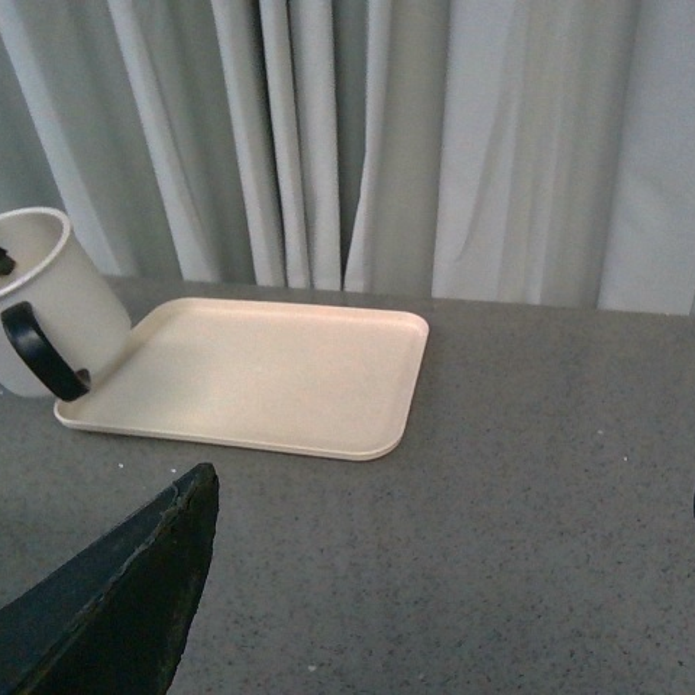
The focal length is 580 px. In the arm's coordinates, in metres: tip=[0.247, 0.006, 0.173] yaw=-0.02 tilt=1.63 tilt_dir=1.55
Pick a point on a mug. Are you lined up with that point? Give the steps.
Mug: pixel (34, 297)
Where the gripper would land if lowered straight down: below the image
Offset right in the image ≈ -0.263 m
Offset up in the image ≈ 0.281 m
Image right, in the arm's axes = (cos(yaw), sin(yaw)) = (cos(-0.02), sin(-0.02)) = (1.000, -0.020)
Image up, in the arm's axes = (-sin(yaw), cos(yaw)) = (0.020, 1.000)
Move = offset right × image right + offset up × image up = -0.263 × (1.000, -0.020) + 0.281 × (0.020, 1.000) = (-0.257, 0.286) m
New position = tip + move = (0.247, 0.006) + (-0.257, 0.286) = (-0.010, 0.292) m
Length of the move = √((-0.257)² + 0.286²) = 0.385 m
Lined up (within 0.02 m)? 0.385 ≥ 0.02, so no
